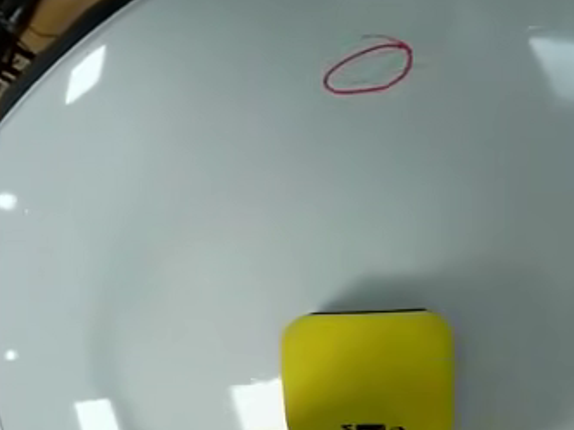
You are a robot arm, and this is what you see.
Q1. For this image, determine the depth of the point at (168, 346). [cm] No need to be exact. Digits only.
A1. 15

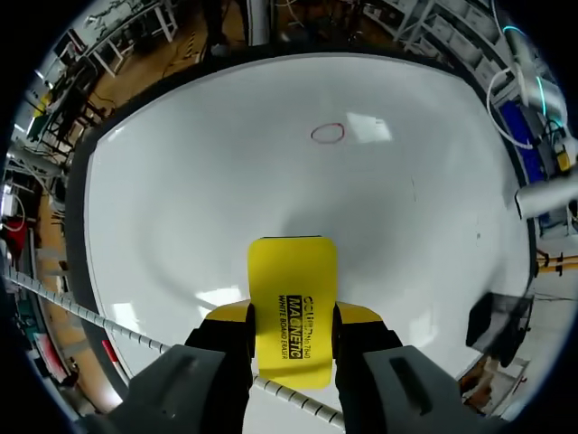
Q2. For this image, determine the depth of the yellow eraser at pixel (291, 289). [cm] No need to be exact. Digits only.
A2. 9

